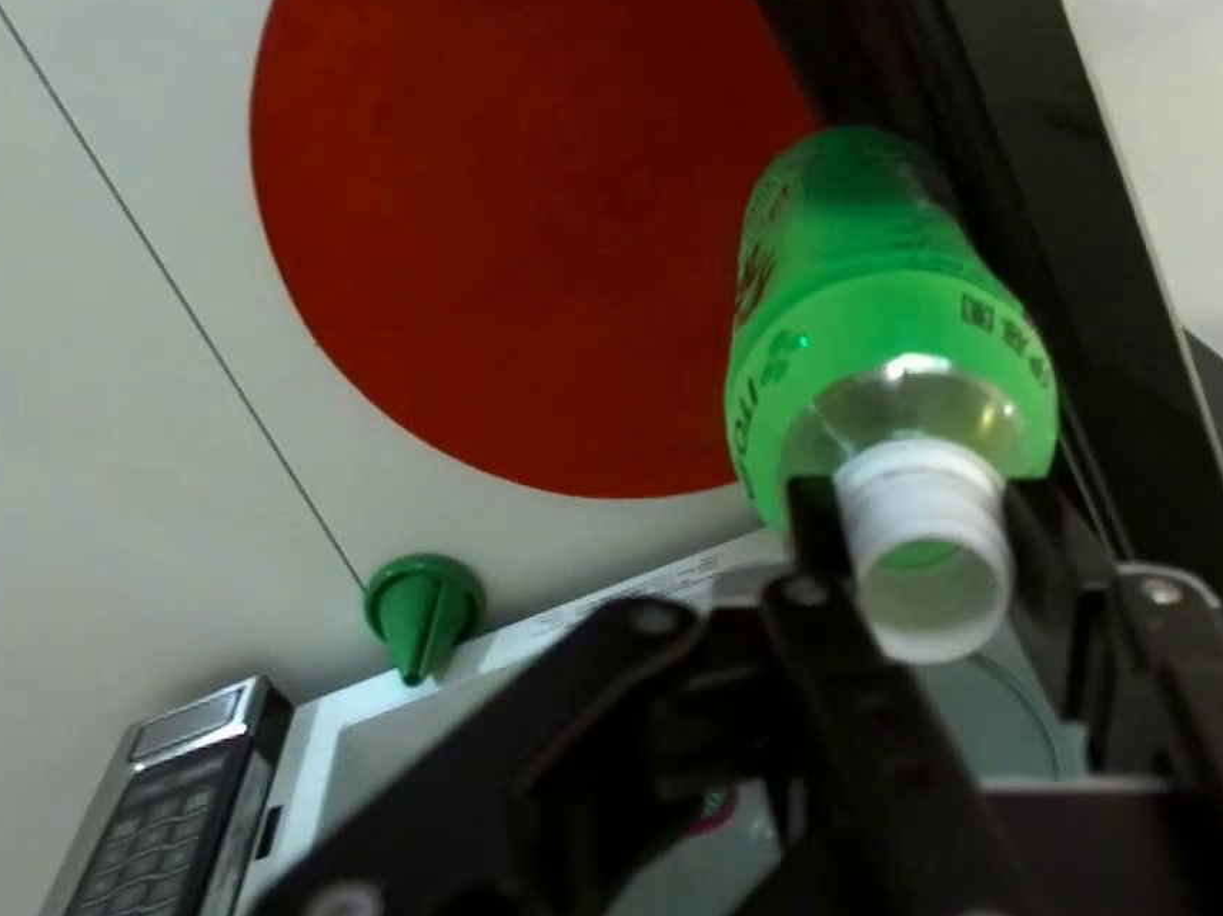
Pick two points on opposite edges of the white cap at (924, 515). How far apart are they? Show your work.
Real span ≈ 3.6 cm
Edge pixels: (909, 438), (953, 658)
Apparent span = √((953 - 909)² + (658 - 438)²) = 224 px
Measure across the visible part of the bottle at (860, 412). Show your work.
Real span ≈ 6.1 cm
Edge pixels: (745, 485), (1023, 311)
Apparent span = √((1023 - 745)² + (485 - 311)²) = 328 px
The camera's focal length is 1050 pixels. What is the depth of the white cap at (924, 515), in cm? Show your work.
Depth = focal length × real span / apparent span = 1050 × 3.6 / 224 = 16.9 cm
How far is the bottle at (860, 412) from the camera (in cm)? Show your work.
Depth = focal length × real span / apparent span = 1050 × 6.1 / 328 = 19.5 cm
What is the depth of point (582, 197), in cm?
52.8
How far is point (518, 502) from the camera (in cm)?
61.5
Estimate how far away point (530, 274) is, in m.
0.544
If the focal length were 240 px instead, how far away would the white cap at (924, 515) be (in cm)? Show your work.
Depth = focal length × real span / apparent span = 240 × 3.6 / 224 = 3.9 cm
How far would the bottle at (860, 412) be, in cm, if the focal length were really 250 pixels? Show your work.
Depth = focal length × real span / apparent span = 250 × 6.1 / 328 = 4.6 cm
